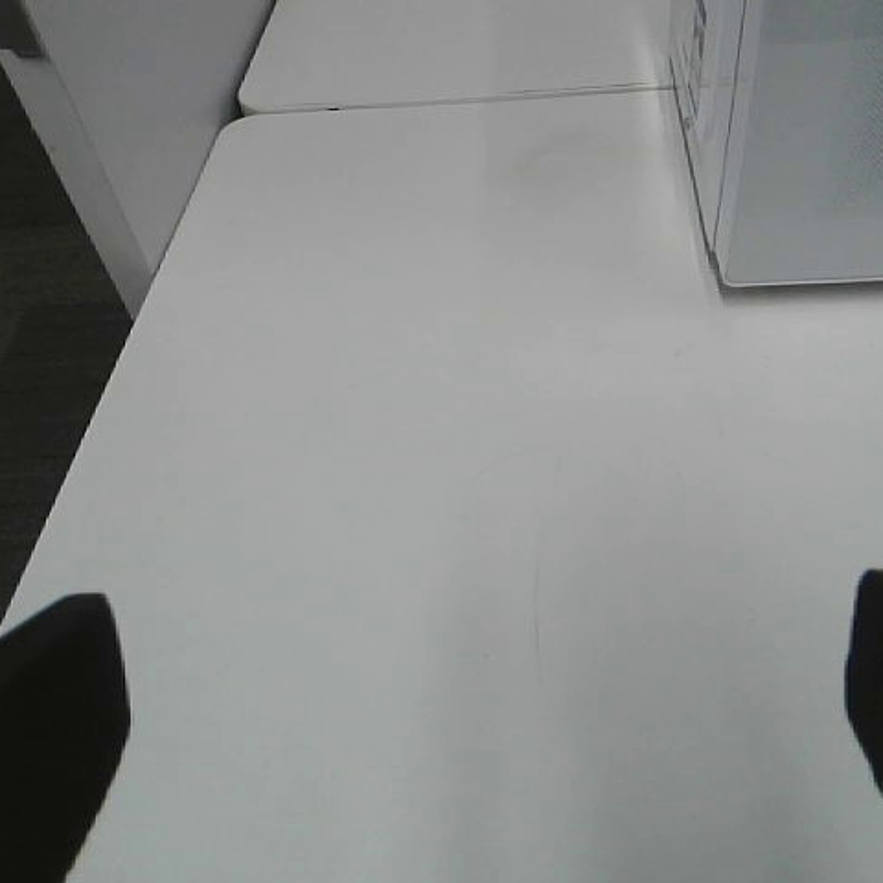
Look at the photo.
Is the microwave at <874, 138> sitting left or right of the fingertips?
right
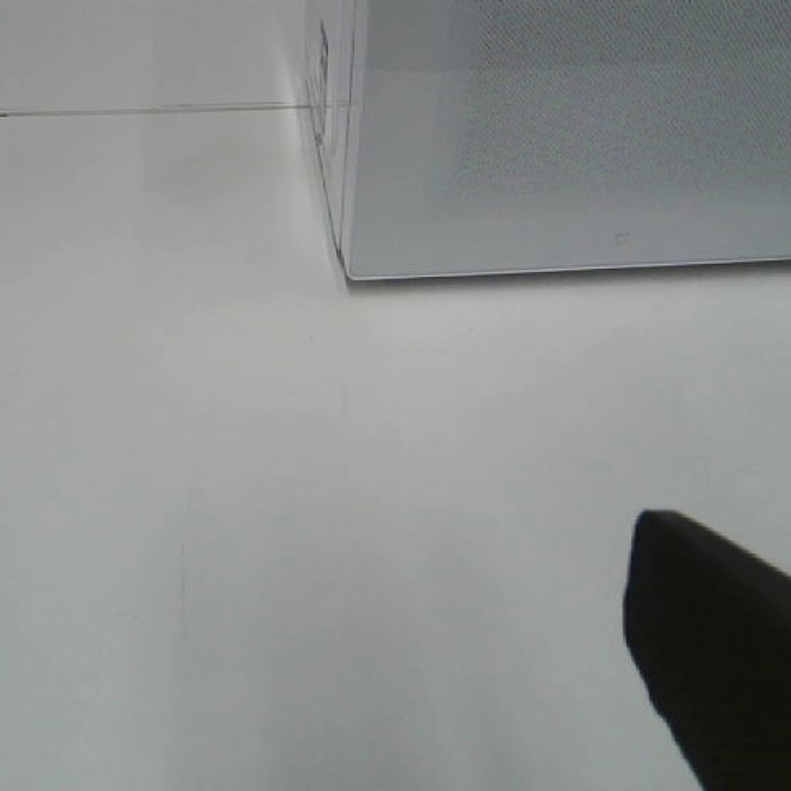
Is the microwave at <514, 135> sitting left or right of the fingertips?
right
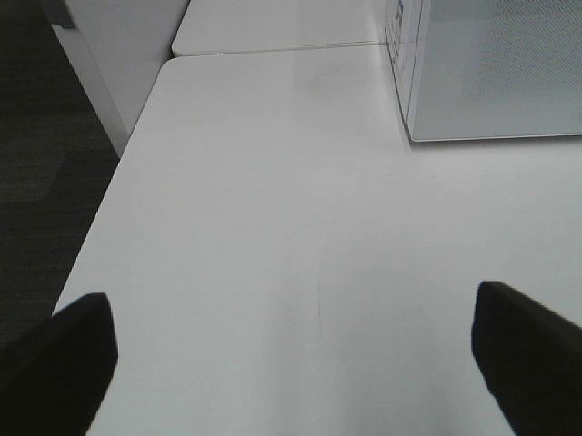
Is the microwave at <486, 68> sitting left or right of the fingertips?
right
